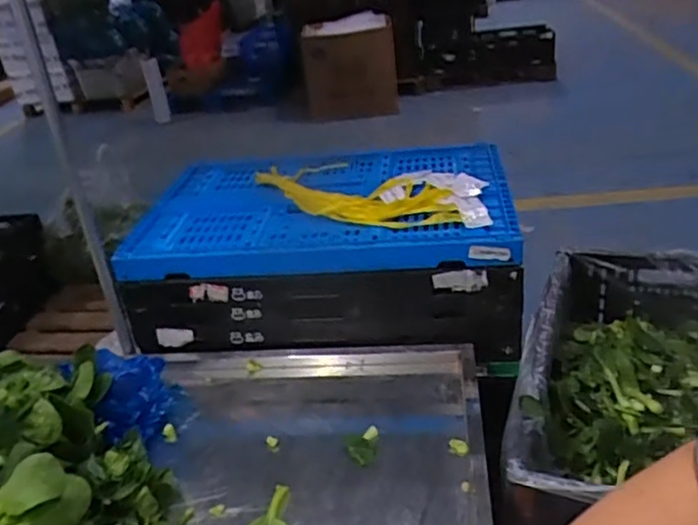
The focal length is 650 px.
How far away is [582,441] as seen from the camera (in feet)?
2.860

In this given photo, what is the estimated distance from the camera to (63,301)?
7.268 feet

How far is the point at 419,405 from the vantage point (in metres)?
0.984

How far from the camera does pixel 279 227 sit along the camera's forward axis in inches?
38.48

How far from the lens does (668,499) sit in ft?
1.150

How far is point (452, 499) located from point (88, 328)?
1843 millimetres

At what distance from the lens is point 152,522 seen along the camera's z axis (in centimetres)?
72.7

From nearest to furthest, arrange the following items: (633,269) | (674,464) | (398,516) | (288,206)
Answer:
(674,464) < (398,516) < (288,206) < (633,269)

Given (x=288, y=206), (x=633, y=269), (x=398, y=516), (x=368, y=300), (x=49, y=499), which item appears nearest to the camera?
(x=49, y=499)

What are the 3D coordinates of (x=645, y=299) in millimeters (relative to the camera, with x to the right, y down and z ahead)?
(521, 65, 1136)

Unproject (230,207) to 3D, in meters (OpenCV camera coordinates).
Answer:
(-0.191, -0.088, 1.042)

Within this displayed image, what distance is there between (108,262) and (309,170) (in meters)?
0.385

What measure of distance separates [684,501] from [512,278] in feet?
1.721

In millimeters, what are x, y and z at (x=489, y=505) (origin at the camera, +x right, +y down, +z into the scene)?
(149, 259, 688)

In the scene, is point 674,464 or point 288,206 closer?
point 674,464

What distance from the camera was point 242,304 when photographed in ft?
3.036

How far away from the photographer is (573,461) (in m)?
0.854

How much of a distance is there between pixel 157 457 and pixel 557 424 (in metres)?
0.534

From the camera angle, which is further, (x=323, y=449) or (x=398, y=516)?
(x=323, y=449)

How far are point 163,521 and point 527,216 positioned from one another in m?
2.118

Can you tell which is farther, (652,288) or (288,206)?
(652,288)

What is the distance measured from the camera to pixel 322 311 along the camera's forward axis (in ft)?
3.031

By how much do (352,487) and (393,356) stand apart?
22.1 centimetres
